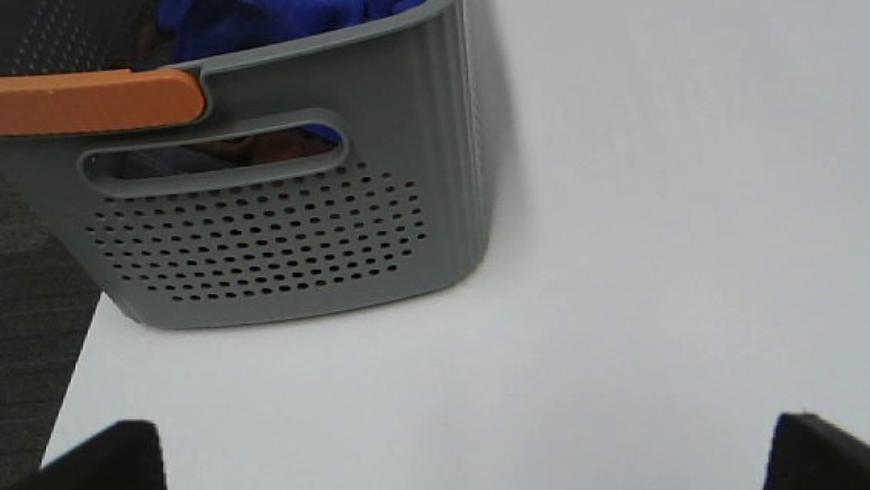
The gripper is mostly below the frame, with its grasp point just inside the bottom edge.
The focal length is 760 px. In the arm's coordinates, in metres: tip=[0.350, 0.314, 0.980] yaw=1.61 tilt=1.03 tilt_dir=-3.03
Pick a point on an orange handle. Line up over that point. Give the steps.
Orange handle: pixel (91, 97)
Where the gripper would land: below the image
Gap right in the image ≈ -0.156 m
Gap up in the image ≈ 0.194 m
Image right, in the arm's axes = (cos(yaw), sin(yaw)) = (cos(1.61), sin(1.61)) = (-0.039, 0.999)
Image up, in the arm's axes = (-sin(yaw), cos(yaw)) = (-0.999, -0.039)
Move = gap right × image right + gap up × image up = -0.156 × (-0.039, 0.999) + 0.194 × (-0.999, -0.039) = (-0.188, -0.163) m
Goal = tip + move = (0.350, 0.314) + (-0.188, -0.163) = (0.162, 0.151) m
Distance to move = √((-0.188)² + (-0.163)²) = 0.249 m
Lined up before the move (within 0.02 m)? 0.249 ≥ 0.02, so no
